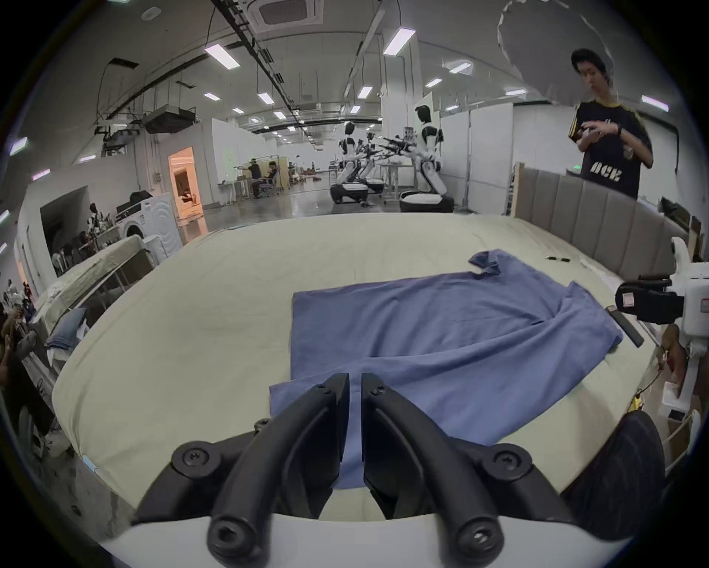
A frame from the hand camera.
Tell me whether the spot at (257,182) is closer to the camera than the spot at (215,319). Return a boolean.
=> false
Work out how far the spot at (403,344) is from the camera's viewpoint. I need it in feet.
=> 0.9
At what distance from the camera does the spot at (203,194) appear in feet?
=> 17.6
